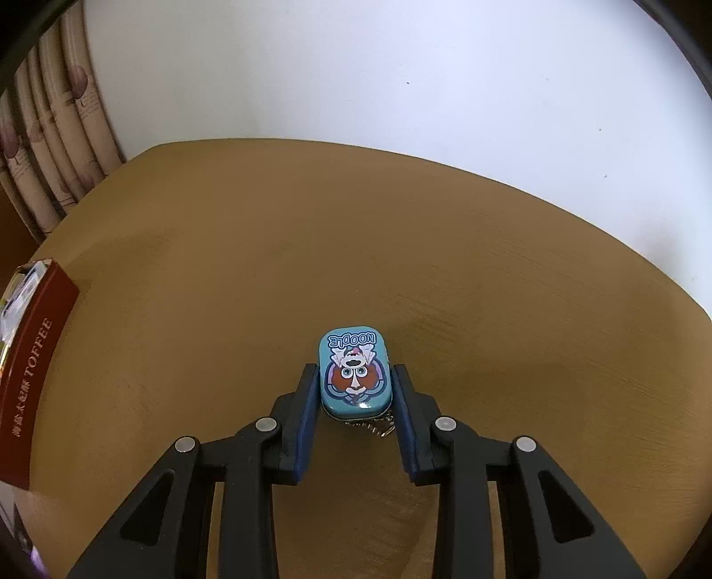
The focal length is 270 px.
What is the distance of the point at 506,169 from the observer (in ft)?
0.686

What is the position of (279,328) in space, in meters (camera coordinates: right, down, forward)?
(-0.038, 0.014, 0.133)

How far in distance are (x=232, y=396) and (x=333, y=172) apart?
19.5 cm

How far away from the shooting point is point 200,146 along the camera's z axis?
31.3 centimetres

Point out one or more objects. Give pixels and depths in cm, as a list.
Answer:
- small teal tin (355, 374): 9.5 cm

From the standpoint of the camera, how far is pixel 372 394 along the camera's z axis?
0.090m

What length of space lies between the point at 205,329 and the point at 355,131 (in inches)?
9.63

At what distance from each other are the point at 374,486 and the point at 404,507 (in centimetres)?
1.5

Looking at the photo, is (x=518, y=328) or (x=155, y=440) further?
(x=518, y=328)

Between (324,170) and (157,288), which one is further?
(324,170)

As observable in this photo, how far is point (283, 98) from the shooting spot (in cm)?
25.2

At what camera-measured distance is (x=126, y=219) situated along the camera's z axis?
214 mm

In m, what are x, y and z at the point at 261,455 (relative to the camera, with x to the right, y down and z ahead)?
(-0.025, 0.041, 0.062)

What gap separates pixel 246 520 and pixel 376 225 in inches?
6.69

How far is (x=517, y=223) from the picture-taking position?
179 millimetres

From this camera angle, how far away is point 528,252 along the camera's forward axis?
0.161 meters

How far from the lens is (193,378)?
11.7 cm

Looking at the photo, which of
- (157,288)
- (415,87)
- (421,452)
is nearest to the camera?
(421,452)
